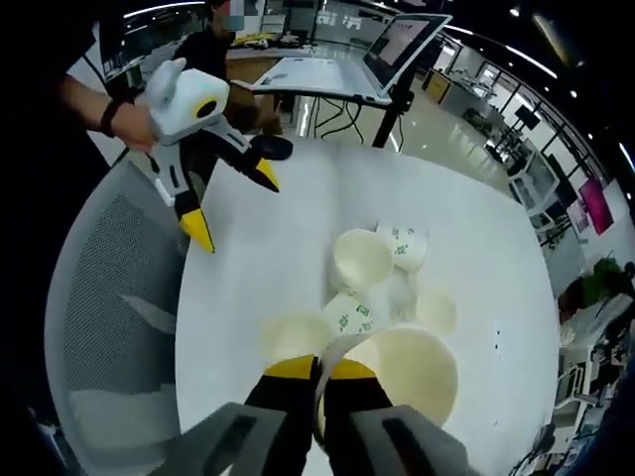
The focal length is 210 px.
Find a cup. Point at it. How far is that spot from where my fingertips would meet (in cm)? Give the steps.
Where the fingertips would meet: at (337, 336), depth ≈ 12.8 cm
Cup: at (407, 243), depth ≈ 28.2 cm
Forward = object depth − fingertip depth = 28.2 − 12.8 = 15.4 cm
Right of the fingertips ≈ 11.5 cm
Down from the fingertips ≈ -6.7 cm
Straight-line distance = √(forward² + right² + down²) = √(15.4² + 11.5² + (-6.7)²) = 20.4 cm
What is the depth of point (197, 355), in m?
0.221
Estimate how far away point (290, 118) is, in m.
1.627
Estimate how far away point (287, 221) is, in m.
0.333
